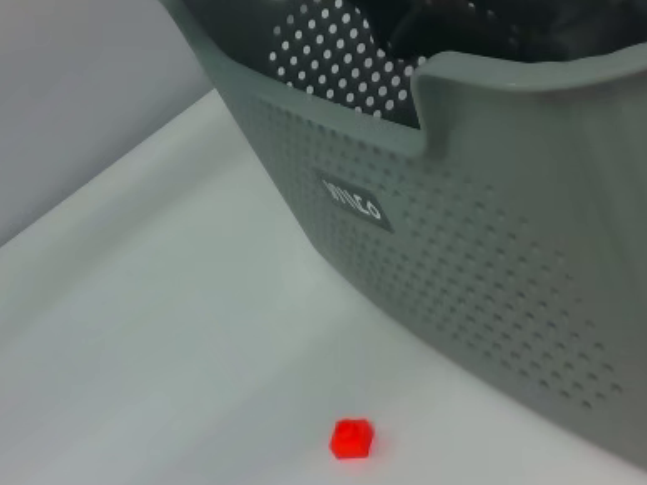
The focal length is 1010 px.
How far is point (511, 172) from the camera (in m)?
0.293
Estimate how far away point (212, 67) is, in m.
0.468
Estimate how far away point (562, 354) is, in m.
0.356
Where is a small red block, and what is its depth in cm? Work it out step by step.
Location: (351, 437)
Edge pixels: (331, 439), (374, 439)
Apparent span = 374 − 331 = 43 px
Actual span ≈ 2.0 cm
Depth = focal length × actual span ÷ apparent span = 1010 × 2.0 ÷ 43 = 47.0 cm
